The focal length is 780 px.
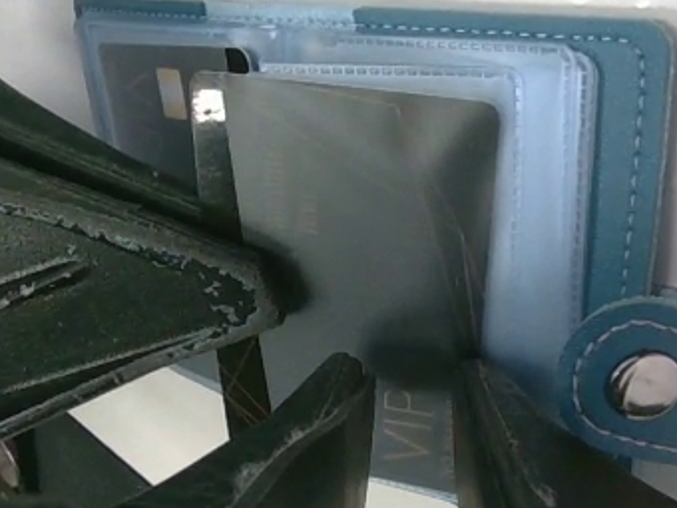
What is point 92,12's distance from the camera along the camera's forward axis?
0.195 meters

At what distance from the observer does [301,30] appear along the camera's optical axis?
0.152 m

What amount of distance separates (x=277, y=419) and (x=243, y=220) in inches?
2.66

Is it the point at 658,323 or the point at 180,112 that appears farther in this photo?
the point at 180,112

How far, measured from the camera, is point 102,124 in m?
0.203

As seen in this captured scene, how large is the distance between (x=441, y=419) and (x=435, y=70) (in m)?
0.070

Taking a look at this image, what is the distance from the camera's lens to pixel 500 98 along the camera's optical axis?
12.6 cm

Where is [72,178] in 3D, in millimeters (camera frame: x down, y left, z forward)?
(-15, 51, 159)

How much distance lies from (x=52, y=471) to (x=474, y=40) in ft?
0.975

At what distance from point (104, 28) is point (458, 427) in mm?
125

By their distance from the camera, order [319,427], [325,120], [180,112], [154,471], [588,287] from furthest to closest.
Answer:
1. [154,471]
2. [180,112]
3. [325,120]
4. [588,287]
5. [319,427]

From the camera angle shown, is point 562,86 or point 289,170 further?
point 289,170

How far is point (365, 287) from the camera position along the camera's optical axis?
15.5 centimetres

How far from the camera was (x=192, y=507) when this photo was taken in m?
0.075

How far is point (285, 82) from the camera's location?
0.151 m

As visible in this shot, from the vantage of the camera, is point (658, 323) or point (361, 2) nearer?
point (658, 323)

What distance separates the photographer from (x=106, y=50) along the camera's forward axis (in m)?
0.194

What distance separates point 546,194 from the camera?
12.5cm

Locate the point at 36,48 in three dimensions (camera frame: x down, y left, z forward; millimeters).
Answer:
(-59, 86, 237)

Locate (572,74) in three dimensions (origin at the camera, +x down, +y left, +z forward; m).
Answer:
(-0.027, -0.035, 0.116)

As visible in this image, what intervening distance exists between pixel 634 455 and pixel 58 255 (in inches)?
4.17

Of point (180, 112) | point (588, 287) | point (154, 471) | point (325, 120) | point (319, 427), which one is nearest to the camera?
point (319, 427)

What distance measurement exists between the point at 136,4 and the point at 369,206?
0.270 feet
